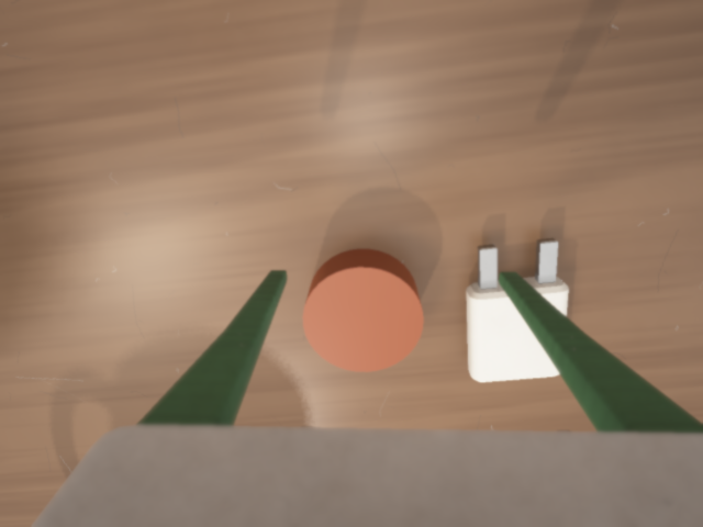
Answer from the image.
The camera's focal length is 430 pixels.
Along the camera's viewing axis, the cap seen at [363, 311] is 6.3 inches out.
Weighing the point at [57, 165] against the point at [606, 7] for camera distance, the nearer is the point at [606, 7].
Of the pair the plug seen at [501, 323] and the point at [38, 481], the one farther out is the point at [38, 481].
